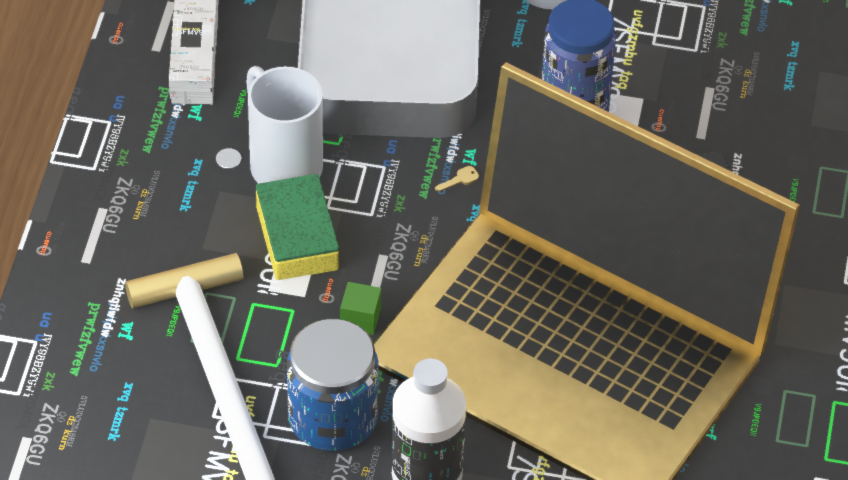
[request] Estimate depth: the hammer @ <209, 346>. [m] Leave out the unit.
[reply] 3.16
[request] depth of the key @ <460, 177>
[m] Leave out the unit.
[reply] 3.32
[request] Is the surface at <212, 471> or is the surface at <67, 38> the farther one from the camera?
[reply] surface at <67, 38>
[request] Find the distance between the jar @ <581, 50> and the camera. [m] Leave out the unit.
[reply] 3.24
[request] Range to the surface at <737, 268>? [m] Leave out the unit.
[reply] 3.13
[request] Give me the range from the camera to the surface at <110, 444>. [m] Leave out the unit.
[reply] 3.12
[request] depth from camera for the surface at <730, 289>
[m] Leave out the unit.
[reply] 3.15
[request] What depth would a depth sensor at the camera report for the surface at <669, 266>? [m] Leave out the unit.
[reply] 3.18
